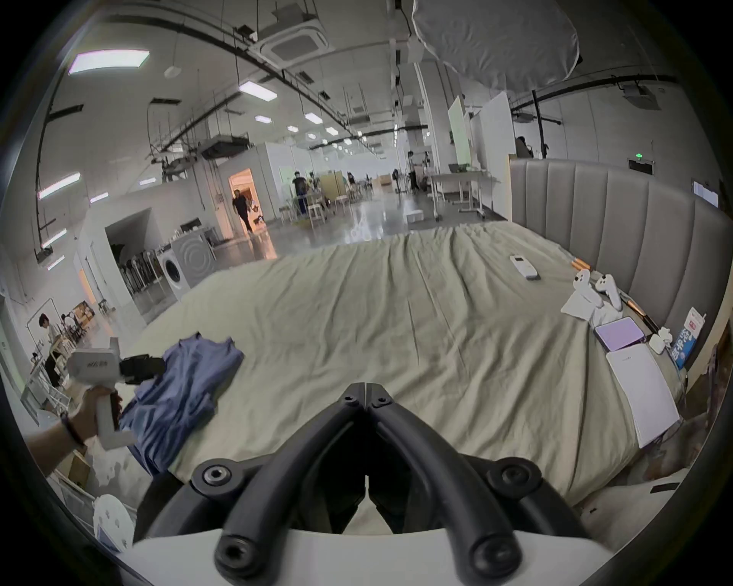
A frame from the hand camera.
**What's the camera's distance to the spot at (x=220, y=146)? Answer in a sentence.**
The spot at (x=220, y=146) sits 4.49 m from the camera.

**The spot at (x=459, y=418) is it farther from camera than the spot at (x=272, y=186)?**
No

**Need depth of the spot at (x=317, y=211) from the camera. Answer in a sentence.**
The spot at (x=317, y=211) is at a depth of 5.11 m.

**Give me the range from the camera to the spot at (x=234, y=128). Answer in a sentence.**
The camera is separated from the spot at (x=234, y=128) by 4.82 m.

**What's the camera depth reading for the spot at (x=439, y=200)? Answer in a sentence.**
Seen from the camera, the spot at (x=439, y=200) lies at a depth of 4.74 m.

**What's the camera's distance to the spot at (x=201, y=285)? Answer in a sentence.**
The camera is separated from the spot at (x=201, y=285) by 1.12 m.

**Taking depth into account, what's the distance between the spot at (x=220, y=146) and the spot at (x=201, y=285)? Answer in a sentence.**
Measured in 3D, the distance from the spot at (x=220, y=146) to the spot at (x=201, y=285) is 6.41 m.

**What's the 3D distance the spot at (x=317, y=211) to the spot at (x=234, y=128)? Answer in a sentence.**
From the spot at (x=317, y=211) to the spot at (x=234, y=128) it is 4.51 m.

